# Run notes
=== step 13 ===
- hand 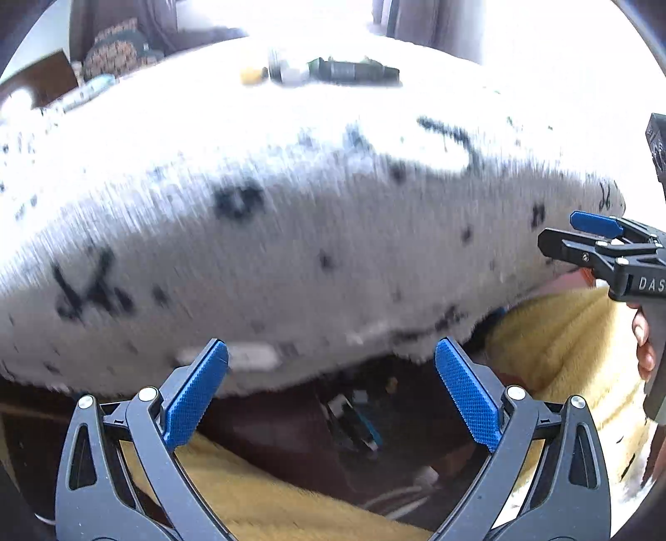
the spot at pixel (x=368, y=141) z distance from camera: 166 mm.
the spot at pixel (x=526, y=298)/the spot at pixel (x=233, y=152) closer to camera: The spot at pixel (x=233, y=152).
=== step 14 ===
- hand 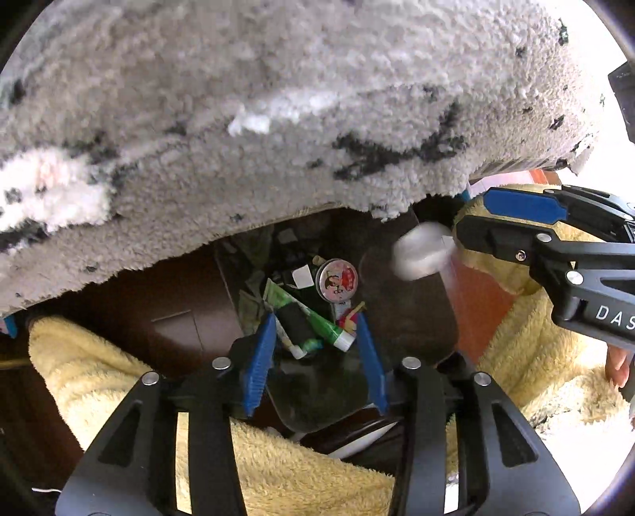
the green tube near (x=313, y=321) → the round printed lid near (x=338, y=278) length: 74 mm.
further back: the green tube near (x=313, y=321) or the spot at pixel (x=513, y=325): The green tube near (x=313, y=321).
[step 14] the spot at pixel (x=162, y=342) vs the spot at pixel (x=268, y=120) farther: The spot at pixel (x=162, y=342).
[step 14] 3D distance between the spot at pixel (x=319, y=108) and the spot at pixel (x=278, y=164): 34 mm.
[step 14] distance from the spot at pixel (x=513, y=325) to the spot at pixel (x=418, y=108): 272 mm.
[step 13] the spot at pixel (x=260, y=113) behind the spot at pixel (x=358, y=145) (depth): 28 mm.
